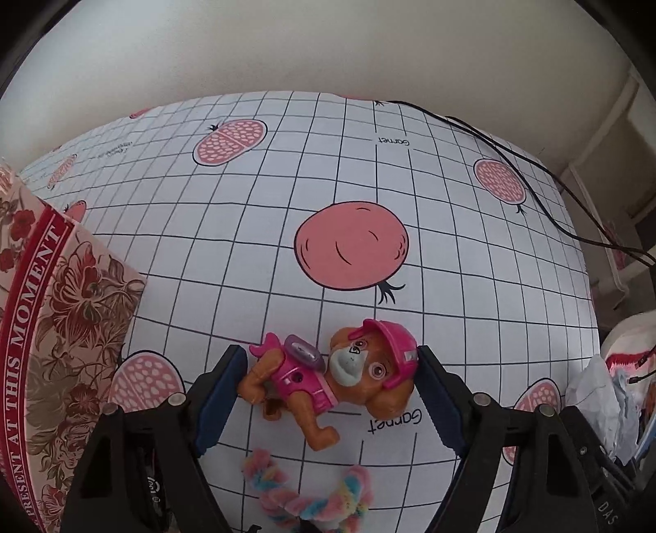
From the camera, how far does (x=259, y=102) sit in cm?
21.0

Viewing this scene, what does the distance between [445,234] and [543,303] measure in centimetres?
10.3

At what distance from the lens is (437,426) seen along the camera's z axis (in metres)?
0.076

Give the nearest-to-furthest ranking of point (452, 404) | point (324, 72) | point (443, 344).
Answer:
point (452, 404), point (443, 344), point (324, 72)

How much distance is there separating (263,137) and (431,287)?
0.180 m

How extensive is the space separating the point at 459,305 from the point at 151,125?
361 mm

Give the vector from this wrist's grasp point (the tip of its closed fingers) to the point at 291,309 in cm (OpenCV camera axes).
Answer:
(-1.8, -2.1, 0.4)

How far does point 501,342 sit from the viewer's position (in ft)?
0.434

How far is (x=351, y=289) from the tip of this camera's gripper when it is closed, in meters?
0.036

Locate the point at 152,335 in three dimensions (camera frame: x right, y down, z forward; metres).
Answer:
(-0.104, 0.031, 0.124)

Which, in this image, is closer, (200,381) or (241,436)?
(200,381)

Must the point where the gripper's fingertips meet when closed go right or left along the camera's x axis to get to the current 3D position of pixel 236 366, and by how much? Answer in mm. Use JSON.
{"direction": "left", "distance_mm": 37}

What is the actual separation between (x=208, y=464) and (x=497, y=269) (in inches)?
8.72

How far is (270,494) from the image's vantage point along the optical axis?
0.080m

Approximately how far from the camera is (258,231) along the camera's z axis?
15.2cm

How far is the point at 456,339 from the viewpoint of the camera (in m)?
0.132

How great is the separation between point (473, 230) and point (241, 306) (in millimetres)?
167

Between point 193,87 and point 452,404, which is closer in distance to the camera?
point 452,404

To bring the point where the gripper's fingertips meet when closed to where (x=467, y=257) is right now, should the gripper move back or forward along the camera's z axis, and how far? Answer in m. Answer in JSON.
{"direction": "forward", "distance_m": 0.022}

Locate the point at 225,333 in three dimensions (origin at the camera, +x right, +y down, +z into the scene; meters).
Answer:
(-0.055, 0.027, 0.128)

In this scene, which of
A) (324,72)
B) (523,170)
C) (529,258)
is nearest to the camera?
(529,258)

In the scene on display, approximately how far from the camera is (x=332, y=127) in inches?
7.68

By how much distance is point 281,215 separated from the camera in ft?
0.514

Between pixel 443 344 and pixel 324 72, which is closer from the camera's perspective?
pixel 443 344

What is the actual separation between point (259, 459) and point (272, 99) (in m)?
0.304

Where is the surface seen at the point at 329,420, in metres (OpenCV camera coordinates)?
(0.002, 0.070, 0.114)

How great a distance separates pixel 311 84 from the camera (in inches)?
9.74
